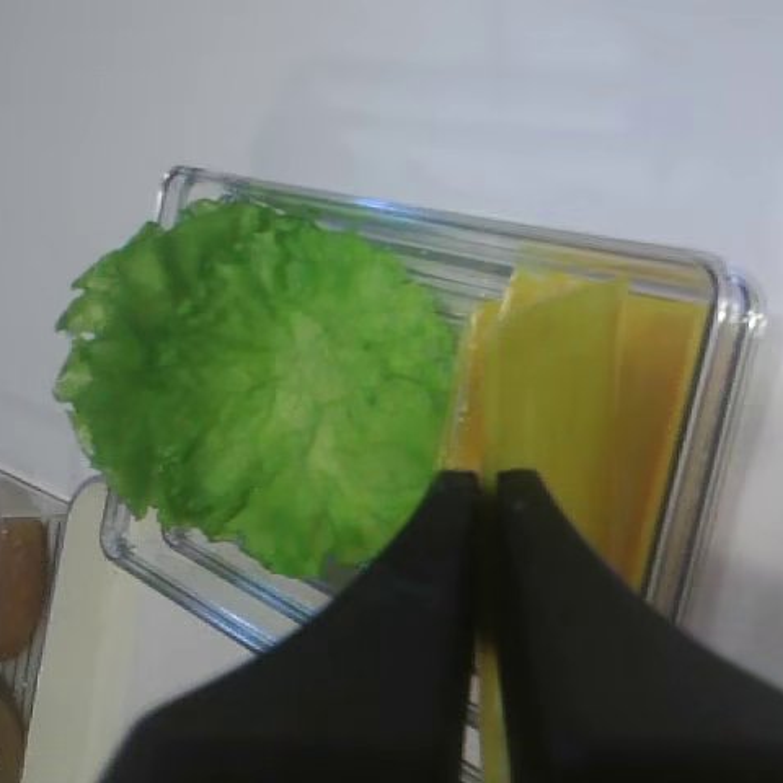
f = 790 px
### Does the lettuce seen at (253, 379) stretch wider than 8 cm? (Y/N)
Y

